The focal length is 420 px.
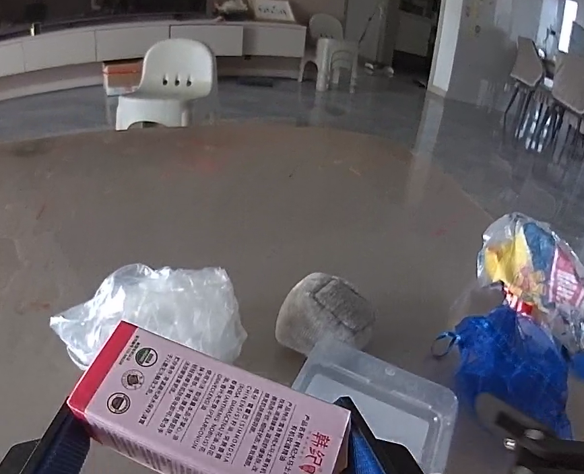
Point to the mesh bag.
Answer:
[512, 365]

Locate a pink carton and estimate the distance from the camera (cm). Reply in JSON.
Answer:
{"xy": [209, 416], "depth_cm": 8.8}

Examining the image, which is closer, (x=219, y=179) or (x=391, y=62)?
(x=219, y=179)

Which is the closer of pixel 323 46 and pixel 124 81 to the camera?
pixel 124 81

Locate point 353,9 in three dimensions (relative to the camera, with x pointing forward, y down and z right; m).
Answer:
(4.183, -2.577, 0.805)

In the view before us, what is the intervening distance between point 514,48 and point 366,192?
14.216 feet

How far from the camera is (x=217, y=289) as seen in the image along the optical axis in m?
0.203

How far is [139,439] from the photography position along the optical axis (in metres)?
0.081

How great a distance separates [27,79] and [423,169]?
8.597ft

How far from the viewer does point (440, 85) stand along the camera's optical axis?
368.2 cm

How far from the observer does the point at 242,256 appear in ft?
1.039

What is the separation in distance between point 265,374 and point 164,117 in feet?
3.978

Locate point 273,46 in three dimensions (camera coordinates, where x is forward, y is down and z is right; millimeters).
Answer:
(2655, -1319, -68)

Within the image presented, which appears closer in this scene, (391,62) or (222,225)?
(222,225)

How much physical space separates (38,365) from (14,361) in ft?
0.054

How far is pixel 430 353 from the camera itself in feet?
0.854

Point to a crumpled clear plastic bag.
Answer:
(155, 308)

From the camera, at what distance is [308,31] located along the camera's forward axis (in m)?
2.782

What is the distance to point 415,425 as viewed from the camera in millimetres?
205

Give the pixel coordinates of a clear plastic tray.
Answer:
(378, 399)

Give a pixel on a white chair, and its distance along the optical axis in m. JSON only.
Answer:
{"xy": [167, 83], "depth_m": 1.442}

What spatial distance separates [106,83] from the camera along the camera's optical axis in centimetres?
223.9
